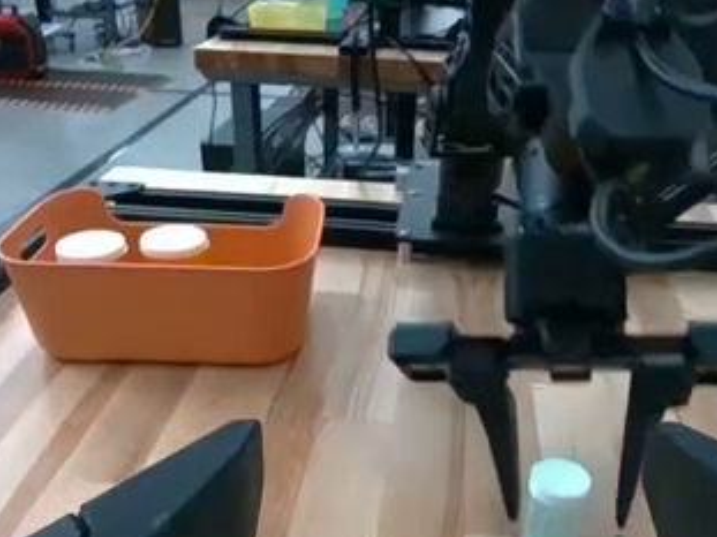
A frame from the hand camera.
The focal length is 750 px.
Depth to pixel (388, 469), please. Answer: Roughly 40.9 cm.
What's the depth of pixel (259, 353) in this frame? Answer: 49.4 cm, roughly.
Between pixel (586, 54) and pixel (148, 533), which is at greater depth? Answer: pixel (586, 54)
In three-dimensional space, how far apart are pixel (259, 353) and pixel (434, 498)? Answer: Looks like 16.5 cm.
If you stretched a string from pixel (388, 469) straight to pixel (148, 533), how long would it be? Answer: Roughly 35.3 cm in a straight line.
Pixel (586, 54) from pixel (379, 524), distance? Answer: That's roughly 24.4 cm.
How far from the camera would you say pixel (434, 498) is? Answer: The camera is 38.5 cm from pixel (434, 498).
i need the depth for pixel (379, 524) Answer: Roughly 36.9 cm from the viewpoint.
